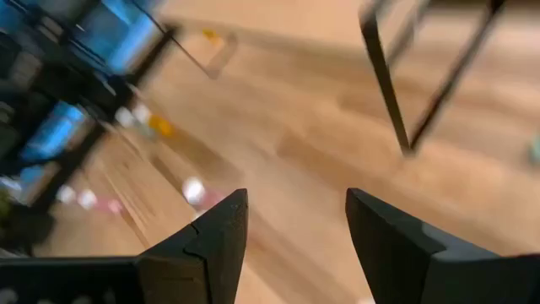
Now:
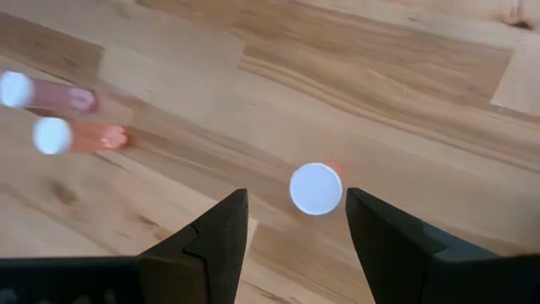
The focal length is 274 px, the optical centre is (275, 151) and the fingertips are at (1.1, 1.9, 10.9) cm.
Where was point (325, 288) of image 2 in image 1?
out of view
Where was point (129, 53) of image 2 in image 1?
[260, 180]
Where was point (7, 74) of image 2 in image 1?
[189, 178]
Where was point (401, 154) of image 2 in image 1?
out of view
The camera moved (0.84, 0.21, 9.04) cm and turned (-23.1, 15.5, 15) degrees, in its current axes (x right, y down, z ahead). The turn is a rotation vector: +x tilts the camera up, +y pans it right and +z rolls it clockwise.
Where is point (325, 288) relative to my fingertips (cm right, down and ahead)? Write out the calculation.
Match in image 1: out of view, so can't triangulate
Estimated depth ≈ 20.3 cm
Right of the camera = (x − centre x) × depth ÷ focal length = (325 − 275) × 20.3 ÷ 274 = 3.7 cm
Down from the camera = (y − centre y) × depth ÷ focal length = (288 − 151) × 20.3 ÷ 274 = 10.2 cm
Offset = (right, down, depth) − fingertips = (3.7, 10.2, 20.3) − (1.1, 1.9, 10.9) = (2.6, 8.3, 9.4) cm
Between the fingers? no
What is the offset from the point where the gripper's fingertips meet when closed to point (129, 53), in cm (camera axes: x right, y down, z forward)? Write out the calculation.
Match in image 1: (260, 180)
Lens distortion: small
With the camera's turn undone = (260, 180) rotated by (23.1, -15.5, -15) degrees = (174, 80)
Disparity in x = 174 − 129 = 45 px
Pixels from centre = 174 − 275 = -101 px
Depth = (focal length × move right − pixels from centre × move ahead) ÷ disparity = (274 × 0.84 − (-101) × 9.04) ÷ 45 = (230.16 − (-913.04)) ÷ 45 = 1143.2 ÷ 45 = 25.4 cm
Right of the camera = (x − centre x) × depth ÷ focal length = (129 − 275) × 25.4 ÷ 274 = -13.5 cm
Down from the camera = (y − centre y) × depth ÷ focal length = (53 − 151) × 25.4 ÷ 274 = -9.1 cm
Offset = (right, down, depth) − fingertips = (-13.5, -9.1, 25.4) − (1.1, 1.9, 10.9) = (-14.6, -11.0, 14.5) cm
Between the fingers? no
